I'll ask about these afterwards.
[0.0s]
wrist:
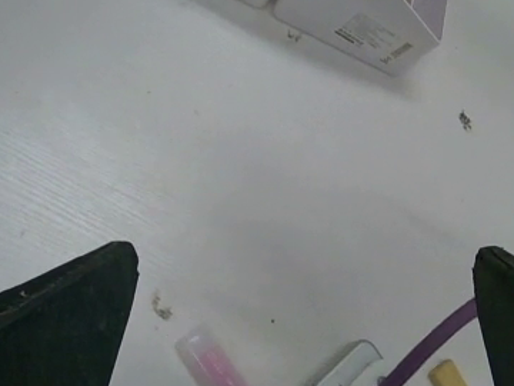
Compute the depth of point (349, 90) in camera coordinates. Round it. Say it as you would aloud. Fifty-two centimetres.
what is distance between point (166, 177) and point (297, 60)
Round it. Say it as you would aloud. Seventeen centimetres.
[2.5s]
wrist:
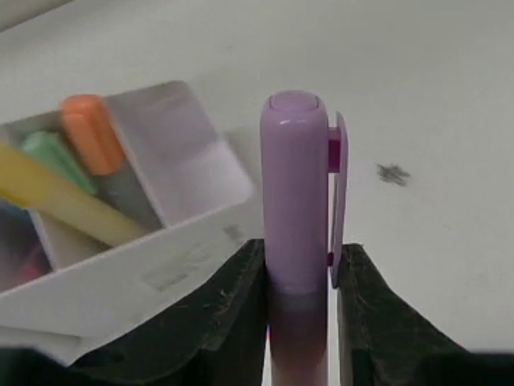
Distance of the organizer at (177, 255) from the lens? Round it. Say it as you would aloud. Thirty-two centimetres.
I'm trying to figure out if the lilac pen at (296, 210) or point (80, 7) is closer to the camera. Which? The lilac pen at (296, 210).
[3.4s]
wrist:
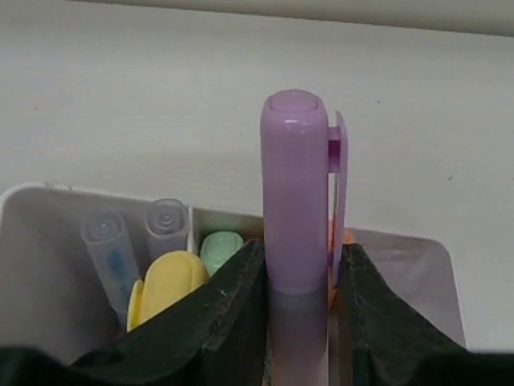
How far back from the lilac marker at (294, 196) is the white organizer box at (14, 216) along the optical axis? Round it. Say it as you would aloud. Four centimetres.
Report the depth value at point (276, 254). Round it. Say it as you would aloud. Thirteen centimetres.
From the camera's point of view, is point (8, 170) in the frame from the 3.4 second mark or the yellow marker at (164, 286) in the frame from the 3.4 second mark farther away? Point (8, 170) in the frame from the 3.4 second mark.
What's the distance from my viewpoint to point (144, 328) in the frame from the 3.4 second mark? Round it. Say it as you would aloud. Nine centimetres.
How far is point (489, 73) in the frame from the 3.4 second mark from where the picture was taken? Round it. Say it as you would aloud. Thirty-four centimetres.
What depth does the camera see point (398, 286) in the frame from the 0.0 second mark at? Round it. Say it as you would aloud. Forty-seven centimetres.
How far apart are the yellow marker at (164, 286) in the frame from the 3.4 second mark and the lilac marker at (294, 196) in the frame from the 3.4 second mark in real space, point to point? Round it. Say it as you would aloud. Four centimetres.
